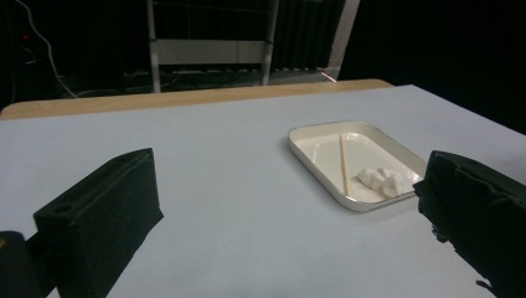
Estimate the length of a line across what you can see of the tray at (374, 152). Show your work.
Physical size: about 15.4 cm
Edge pixels: (302, 127), (405, 197)
Size in pixels = sqrt((405 - 302)^2 + (197 - 127)^2) = 125 px
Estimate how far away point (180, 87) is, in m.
1.918
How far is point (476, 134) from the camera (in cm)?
46.9
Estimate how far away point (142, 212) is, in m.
0.077
